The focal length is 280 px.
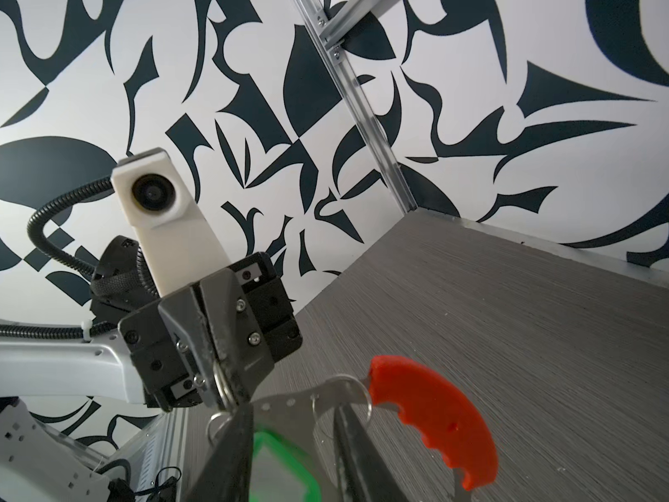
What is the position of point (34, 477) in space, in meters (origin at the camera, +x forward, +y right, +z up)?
(0.286, -0.359, -0.253)

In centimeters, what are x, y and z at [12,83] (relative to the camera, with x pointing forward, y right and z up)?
(39.9, -53.6, 26.2)

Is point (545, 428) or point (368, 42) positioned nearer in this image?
point (545, 428)

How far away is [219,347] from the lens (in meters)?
0.109

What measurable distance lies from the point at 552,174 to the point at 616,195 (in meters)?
0.067

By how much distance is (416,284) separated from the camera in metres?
0.534

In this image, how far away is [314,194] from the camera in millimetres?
666

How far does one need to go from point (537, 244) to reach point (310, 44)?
53.8 centimetres

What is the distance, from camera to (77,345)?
0.761ft

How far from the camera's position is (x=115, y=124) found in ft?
1.551

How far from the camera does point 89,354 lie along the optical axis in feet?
0.757

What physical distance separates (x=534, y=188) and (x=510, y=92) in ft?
0.446

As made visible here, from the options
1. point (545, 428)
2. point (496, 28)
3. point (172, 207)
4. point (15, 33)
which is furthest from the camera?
point (15, 33)

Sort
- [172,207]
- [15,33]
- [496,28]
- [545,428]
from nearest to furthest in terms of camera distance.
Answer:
1. [172,207]
2. [545,428]
3. [496,28]
4. [15,33]

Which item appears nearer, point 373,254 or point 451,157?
point 451,157

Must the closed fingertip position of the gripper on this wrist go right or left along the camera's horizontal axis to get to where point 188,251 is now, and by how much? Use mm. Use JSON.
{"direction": "left", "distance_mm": 75}

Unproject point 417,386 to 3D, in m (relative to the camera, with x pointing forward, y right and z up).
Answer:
(0.109, 0.030, -0.047)

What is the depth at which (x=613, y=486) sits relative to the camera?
266mm

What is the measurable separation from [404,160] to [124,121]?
574 millimetres

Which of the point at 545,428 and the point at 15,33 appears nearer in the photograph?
the point at 545,428

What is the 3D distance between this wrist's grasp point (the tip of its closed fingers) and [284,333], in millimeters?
85

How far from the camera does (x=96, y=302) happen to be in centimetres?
19.8

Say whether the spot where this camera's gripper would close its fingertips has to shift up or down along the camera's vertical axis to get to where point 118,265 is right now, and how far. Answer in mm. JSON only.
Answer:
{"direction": "up", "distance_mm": 41}

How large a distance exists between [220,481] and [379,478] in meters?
0.037

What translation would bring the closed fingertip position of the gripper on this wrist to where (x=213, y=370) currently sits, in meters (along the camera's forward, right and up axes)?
(0.007, -0.034, 0.009)

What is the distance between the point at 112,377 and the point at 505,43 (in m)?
0.533

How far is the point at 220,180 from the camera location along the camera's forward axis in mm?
574
